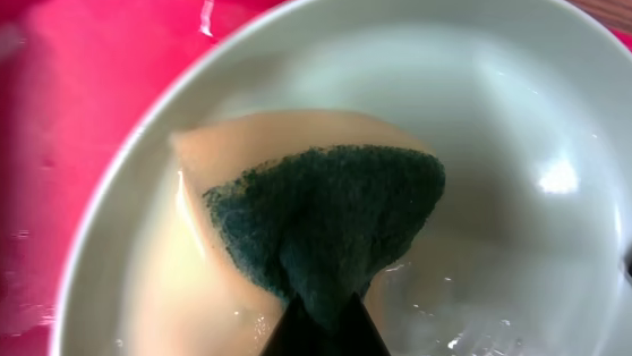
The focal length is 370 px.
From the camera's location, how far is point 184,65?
0.09 metres

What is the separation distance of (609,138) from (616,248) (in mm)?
41

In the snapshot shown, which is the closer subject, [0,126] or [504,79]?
[0,126]

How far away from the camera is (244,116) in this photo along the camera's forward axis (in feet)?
0.31

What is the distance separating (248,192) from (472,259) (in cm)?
7.8

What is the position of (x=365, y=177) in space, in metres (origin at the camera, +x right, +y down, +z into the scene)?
(0.012, 0.000, 0.090)

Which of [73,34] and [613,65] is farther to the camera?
[613,65]

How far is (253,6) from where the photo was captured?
0.10m

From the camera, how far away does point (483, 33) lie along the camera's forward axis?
0.10 m

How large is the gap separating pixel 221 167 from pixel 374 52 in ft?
0.16

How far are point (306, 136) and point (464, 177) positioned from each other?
0.177 feet

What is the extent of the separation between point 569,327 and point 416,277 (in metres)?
0.07

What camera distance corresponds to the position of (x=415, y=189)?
97 millimetres

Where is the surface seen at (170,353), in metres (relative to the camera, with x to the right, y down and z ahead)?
(-0.039, 0.047, 0.099)

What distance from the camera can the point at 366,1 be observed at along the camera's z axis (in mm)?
89

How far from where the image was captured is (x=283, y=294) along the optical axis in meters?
0.09

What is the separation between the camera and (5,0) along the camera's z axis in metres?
0.08

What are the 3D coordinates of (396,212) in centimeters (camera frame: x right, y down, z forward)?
(2.1, 0.9, 9.5)

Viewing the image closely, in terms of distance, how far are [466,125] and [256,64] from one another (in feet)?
0.21

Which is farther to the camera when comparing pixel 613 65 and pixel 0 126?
pixel 613 65

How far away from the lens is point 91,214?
9.0cm
